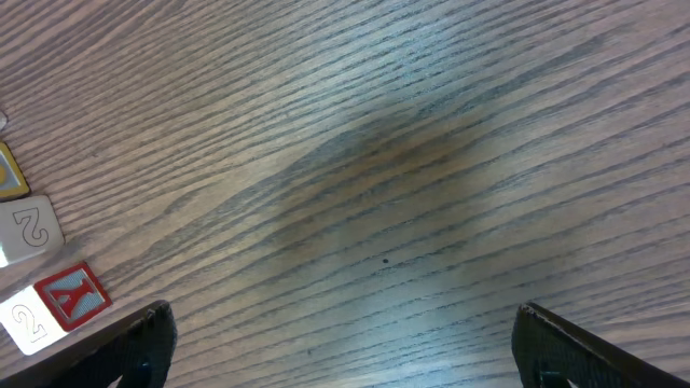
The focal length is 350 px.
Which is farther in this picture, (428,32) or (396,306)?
(396,306)

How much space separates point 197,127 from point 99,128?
0.181 feet

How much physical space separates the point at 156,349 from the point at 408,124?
12.2cm

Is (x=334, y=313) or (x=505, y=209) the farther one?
(x=334, y=313)

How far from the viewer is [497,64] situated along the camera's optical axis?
0.142m

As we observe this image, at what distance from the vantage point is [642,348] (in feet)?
0.507

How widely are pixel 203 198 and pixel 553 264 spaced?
16.8cm

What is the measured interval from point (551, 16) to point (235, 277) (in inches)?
7.25

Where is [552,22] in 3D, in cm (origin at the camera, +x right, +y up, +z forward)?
(8.3, 6.7, 13.6)

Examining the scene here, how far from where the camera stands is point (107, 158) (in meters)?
0.181

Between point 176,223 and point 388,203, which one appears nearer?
point 388,203

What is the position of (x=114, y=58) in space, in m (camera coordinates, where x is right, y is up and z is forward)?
(-0.111, 0.065, 0.169)

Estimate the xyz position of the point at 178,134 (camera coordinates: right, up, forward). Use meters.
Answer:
(-0.080, 0.029, 0.171)

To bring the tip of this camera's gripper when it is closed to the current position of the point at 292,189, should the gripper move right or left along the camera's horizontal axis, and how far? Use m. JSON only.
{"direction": "left", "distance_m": 0.023}

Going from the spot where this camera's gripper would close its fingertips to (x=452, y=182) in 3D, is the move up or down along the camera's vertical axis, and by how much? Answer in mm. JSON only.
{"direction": "up", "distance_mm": 39}

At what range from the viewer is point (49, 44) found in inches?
6.83

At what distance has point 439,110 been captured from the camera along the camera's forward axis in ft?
0.490

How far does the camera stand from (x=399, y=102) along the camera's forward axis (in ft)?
0.497

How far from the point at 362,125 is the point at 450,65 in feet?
0.145

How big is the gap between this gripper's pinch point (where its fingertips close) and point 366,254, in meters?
0.074

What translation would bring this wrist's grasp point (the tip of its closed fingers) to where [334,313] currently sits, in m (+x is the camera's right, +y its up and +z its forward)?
(-0.003, -0.026, 0.081)

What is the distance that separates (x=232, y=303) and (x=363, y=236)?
0.081m

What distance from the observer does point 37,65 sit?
0.580ft

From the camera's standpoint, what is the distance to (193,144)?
6.73 inches

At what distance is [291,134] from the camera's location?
6.38 inches
